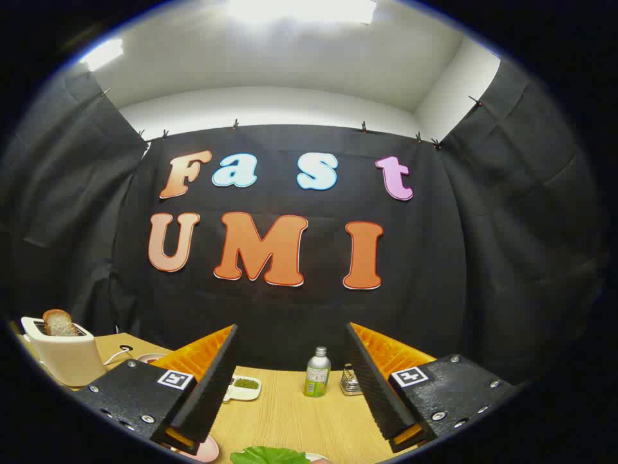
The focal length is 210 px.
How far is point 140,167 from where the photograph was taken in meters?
1.021

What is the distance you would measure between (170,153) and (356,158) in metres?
1.154

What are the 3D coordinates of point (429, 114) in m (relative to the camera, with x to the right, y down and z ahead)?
(1.182, -1.307, 1.477)

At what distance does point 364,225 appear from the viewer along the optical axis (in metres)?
0.870

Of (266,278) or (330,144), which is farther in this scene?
(330,144)

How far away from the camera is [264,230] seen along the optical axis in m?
0.846

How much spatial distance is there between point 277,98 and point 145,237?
1628 millimetres

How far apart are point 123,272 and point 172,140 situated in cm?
104.9

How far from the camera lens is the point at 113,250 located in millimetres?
795

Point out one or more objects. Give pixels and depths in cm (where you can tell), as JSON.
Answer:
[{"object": "leafy greens", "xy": [270, 455]}, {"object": "pink plate", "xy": [205, 449]}, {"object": "silver-and-green bottle", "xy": [317, 372], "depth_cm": 39.1}, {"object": "cream toaster", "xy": [65, 357]}, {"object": "tray", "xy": [317, 457]}]

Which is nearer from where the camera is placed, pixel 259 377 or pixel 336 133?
pixel 259 377

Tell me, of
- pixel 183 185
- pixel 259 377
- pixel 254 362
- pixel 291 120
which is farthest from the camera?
pixel 291 120

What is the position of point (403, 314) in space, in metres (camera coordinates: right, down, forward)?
(0.392, 0.377, 0.735)

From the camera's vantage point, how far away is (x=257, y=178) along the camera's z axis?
95.2 centimetres

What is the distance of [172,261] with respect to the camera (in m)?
0.808

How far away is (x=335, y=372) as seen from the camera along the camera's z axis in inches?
22.61

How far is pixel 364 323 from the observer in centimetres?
72.0

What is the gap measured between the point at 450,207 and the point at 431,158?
381 mm
